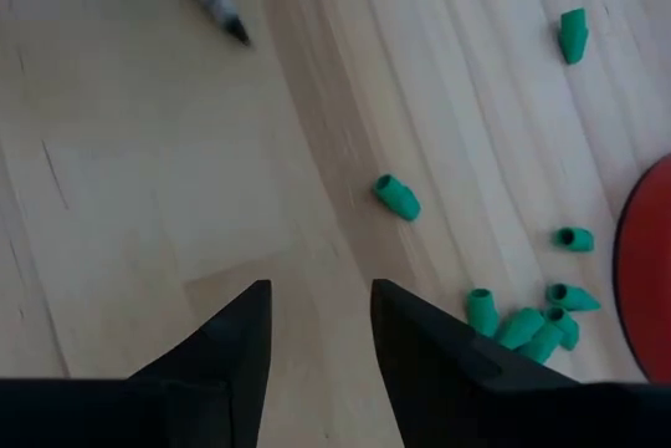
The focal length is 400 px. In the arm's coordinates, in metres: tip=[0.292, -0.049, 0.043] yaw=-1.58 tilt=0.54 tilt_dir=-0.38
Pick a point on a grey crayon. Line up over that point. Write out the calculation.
Grey crayon: pixel (224, 20)
Spot straight below the gripper: (282, 291)
Error right in the picture ≈ -0.026 m
Error up in the picture ≈ 0.109 m
Picture right, in the arm's axes = (cos(yaw), sin(yaw)) = (cos(-1.58), sin(-1.58)) = (-0.009, -1.000)
Picture up, in the arm's axes = (-sin(yaw), cos(yaw)) = (1.000, -0.009)
Move = error right × picture right + error up × picture up = -0.026 × (-0.009, -1.000) + 0.109 × (1.000, -0.009) = (0.109, 0.025) m
New position = tip + move = (0.292, -0.049) + (0.109, 0.025) = (0.401, -0.024) m
Distance to move = √(0.109² + 0.025²) = 0.112 m
Already lined up (within 0.02 m)? 0.112 ≥ 0.02, so no
